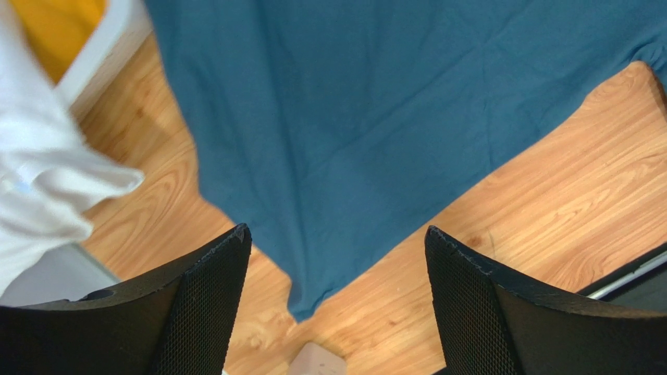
Which side of the gripper jaws is the orange garment at [62, 24] on in the image, right or left?
=> left
Based on the image, should the gripper go left or right to retreat from the shirt at [352, 101]?
=> left
Toward the orange garment at [62, 24] in the image: is the shirt at [352, 101] moved up or down?
=> up
With a forward move of 28 centimetres, do the fingertips end up beyond where they'd be level with the orange garment at [62, 24]? Return a boolean.
=> True
